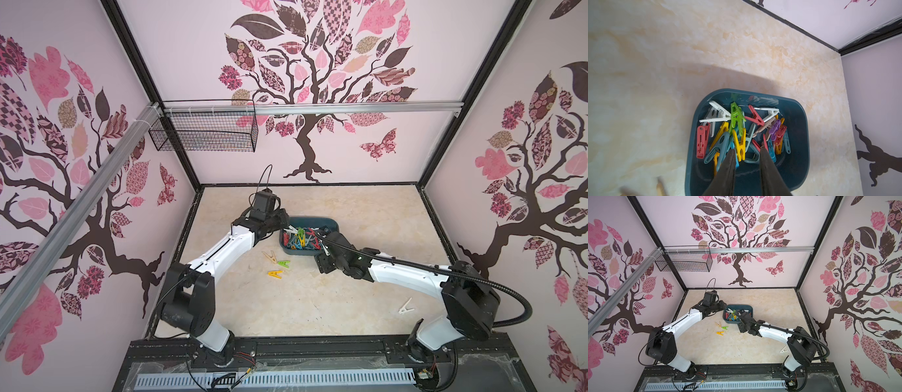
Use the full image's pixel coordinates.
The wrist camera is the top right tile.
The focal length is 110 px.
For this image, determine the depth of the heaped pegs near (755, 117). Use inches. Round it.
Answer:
10 in
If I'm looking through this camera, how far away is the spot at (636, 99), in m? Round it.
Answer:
0.17 m
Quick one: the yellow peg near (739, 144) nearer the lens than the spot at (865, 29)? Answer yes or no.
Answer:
Yes
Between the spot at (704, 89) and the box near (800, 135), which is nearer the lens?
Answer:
The spot at (704, 89)
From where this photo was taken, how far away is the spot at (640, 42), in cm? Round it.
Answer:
18 cm
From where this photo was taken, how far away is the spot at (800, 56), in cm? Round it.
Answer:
40 cm
